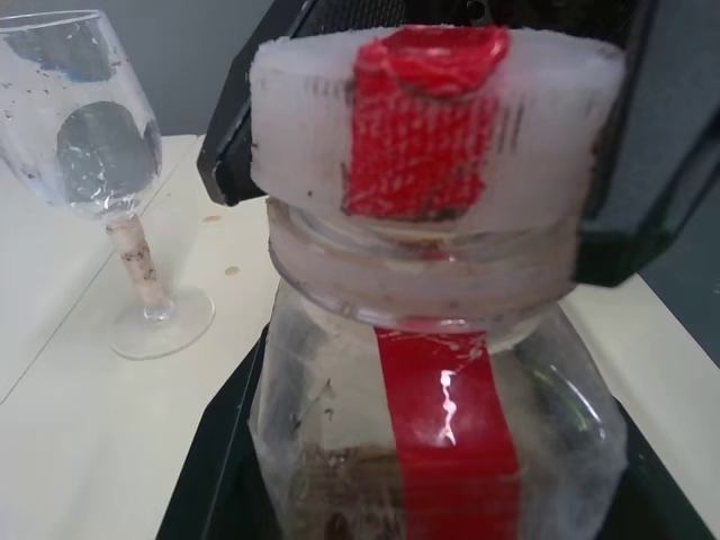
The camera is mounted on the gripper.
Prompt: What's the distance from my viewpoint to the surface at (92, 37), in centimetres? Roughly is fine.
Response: 18 cm

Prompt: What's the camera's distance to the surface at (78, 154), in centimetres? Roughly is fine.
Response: 20 cm

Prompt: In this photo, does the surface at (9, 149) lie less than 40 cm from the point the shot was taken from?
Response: Yes

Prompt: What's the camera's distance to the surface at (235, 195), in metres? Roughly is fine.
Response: 0.07 m

